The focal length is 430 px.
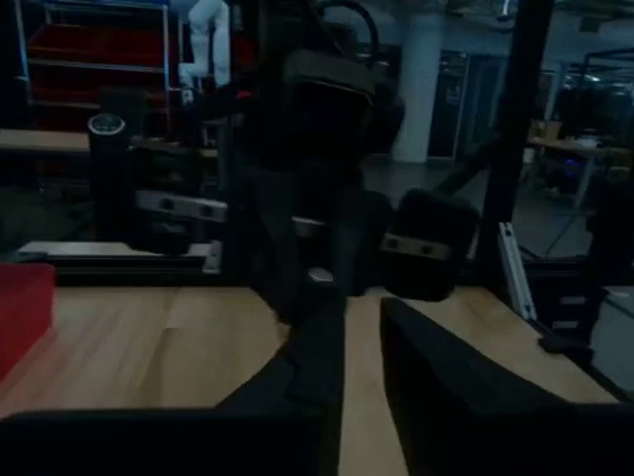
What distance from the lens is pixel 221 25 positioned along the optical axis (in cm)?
236.6

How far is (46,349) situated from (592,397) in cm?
57.4

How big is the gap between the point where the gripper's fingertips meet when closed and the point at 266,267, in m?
0.076

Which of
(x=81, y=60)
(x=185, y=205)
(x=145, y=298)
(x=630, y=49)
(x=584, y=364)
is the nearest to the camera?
(x=185, y=205)

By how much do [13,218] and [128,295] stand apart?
10.926 ft

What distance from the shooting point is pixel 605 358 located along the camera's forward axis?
199.9 cm

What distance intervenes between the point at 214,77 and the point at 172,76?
1.262 metres

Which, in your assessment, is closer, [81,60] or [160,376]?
[160,376]

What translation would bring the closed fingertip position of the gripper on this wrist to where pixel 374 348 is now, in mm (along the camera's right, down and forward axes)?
(55, 108, 386)

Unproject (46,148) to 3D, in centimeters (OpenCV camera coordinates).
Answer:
(-157.9, -52.1, 251.8)

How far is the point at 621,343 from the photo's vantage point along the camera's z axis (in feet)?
7.022

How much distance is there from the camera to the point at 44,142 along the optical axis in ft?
8.603

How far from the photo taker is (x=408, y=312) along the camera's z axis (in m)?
0.094

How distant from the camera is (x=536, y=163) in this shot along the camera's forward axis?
4.244m

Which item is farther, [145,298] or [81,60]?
[81,60]

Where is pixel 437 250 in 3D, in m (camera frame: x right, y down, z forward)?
(0.068, 0.007, 0.238)

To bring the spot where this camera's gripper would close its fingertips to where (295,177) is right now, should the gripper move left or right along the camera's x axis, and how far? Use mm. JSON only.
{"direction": "left", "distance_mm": 23}

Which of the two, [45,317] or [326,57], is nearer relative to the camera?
[326,57]

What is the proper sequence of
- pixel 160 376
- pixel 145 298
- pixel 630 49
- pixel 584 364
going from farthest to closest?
pixel 630 49, pixel 145 298, pixel 584 364, pixel 160 376

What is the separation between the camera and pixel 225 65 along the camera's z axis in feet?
7.605

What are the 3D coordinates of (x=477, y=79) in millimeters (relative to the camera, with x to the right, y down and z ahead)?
(1676, -1645, 4421)

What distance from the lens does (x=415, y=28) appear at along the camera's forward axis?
14.361 feet

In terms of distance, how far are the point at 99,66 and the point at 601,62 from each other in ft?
15.003

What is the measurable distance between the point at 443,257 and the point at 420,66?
4689 millimetres

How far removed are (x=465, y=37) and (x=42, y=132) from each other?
3.916 metres

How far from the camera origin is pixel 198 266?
65.6 centimetres

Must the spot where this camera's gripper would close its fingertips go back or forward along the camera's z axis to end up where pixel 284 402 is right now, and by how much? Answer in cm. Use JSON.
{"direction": "back", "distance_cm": 5.1}
